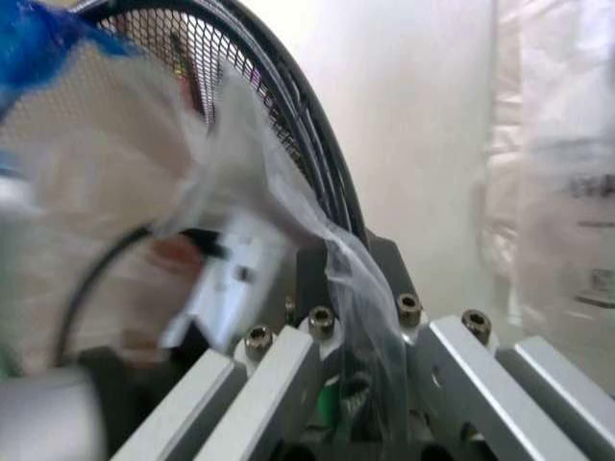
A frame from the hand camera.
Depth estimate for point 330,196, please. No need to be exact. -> 12 cm
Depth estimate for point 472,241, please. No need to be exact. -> 45 cm
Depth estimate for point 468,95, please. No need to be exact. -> 40 cm
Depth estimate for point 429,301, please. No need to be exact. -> 53 cm
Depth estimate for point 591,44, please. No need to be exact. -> 27 cm
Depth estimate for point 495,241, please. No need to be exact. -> 39 cm
